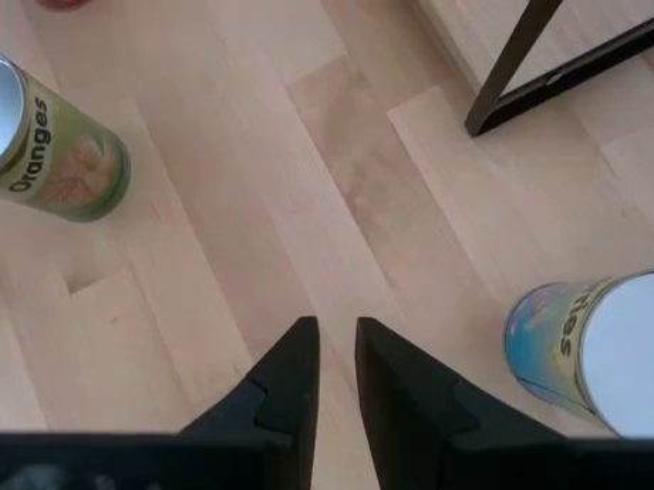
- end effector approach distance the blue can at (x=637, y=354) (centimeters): 4
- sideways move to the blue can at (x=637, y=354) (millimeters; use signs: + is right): 108
